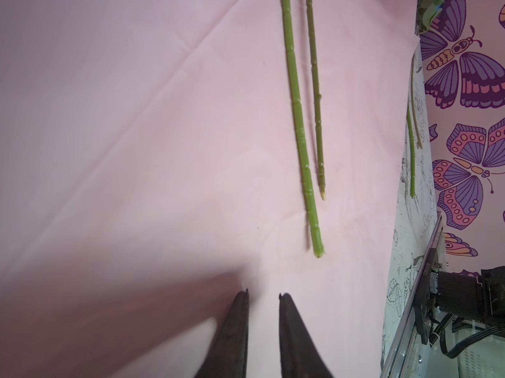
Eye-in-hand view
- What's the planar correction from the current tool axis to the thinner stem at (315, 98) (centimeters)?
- Right 3.8cm, then up 7.2cm
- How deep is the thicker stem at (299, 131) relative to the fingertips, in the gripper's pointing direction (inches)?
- 2.7in
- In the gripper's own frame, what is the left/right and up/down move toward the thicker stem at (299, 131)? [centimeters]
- Right 2.4cm, then up 5.7cm
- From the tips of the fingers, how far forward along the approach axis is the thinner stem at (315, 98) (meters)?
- 0.092m
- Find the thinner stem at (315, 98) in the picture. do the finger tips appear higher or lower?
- Lower
